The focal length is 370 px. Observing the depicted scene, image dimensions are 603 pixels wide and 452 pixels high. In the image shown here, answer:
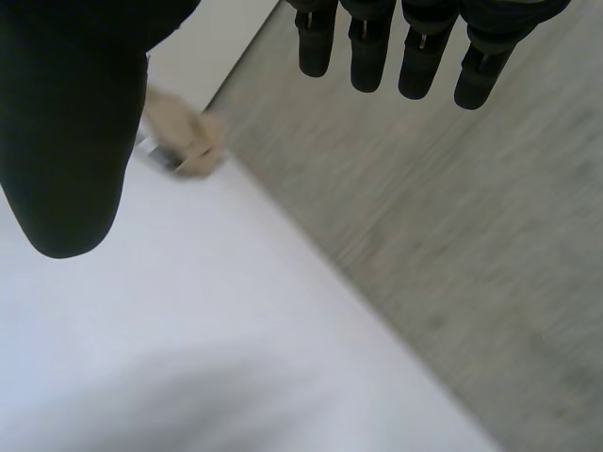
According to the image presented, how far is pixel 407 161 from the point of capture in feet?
2.308

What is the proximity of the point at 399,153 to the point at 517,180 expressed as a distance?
0.686 ft

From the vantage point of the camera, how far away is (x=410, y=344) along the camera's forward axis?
64.8 cm

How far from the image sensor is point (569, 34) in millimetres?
596

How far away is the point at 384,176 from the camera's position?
72.3 cm

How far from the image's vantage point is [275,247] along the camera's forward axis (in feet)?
2.070

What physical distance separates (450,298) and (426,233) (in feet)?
0.391

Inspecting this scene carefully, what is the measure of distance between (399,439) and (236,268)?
0.867 ft

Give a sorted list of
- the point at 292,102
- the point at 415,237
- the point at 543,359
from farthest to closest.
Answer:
the point at 292,102 > the point at 415,237 > the point at 543,359

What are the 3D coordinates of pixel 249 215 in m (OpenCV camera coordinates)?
(-0.089, -0.014, 0.674)

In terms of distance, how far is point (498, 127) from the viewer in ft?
2.062

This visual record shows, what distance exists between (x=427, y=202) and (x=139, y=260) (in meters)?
0.508

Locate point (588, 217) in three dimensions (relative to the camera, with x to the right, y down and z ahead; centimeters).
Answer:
(43.1, -0.7, 54.5)

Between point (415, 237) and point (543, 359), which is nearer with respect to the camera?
point (543, 359)

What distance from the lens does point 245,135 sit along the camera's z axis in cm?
93.3

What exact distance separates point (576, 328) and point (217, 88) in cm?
92.2

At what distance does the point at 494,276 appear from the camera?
1.960 ft

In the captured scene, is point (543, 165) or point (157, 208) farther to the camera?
point (543, 165)

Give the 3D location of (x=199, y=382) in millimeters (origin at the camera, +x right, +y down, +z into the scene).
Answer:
(-73, 118, 274)

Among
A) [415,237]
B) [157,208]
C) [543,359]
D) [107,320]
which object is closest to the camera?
[107,320]

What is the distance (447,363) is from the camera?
613 mm

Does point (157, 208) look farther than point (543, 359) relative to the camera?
No

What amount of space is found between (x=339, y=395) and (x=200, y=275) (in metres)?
0.192
